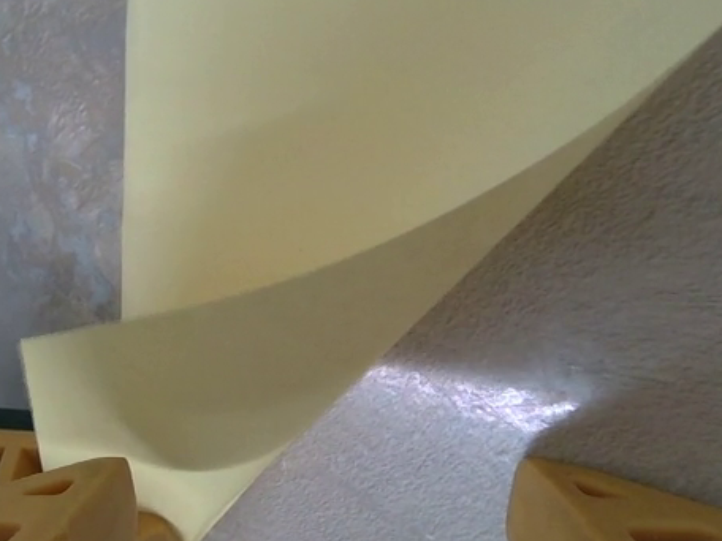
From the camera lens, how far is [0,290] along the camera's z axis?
0.155 metres

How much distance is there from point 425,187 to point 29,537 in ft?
0.211

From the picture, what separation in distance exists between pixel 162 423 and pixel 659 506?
0.237 feet

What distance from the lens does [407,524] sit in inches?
4.29

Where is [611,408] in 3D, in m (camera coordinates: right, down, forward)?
(0.033, 0.018, 0.084)

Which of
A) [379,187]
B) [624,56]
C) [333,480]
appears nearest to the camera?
[624,56]

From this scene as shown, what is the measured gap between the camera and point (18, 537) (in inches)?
2.63

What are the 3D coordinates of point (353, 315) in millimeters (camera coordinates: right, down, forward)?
(-1, 7, 97)

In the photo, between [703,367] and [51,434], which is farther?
[51,434]

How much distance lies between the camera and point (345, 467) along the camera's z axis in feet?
0.368

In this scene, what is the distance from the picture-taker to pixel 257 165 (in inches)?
3.92

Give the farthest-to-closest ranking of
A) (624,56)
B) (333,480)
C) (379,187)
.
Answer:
1. (333,480)
2. (379,187)
3. (624,56)

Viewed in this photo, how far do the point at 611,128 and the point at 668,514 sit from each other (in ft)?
0.150

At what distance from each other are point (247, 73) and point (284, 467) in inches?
2.89

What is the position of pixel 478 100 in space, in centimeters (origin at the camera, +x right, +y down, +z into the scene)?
(1.5, -2.1, 7.9)

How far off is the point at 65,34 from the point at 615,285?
10.3 cm

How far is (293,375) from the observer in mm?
101

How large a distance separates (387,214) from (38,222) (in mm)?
89

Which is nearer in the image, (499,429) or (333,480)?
(499,429)

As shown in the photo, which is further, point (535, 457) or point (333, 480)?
point (333, 480)

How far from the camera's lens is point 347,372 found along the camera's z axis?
0.102 m

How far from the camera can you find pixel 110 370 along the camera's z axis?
98mm

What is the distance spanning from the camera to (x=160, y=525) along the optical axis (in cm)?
12.3
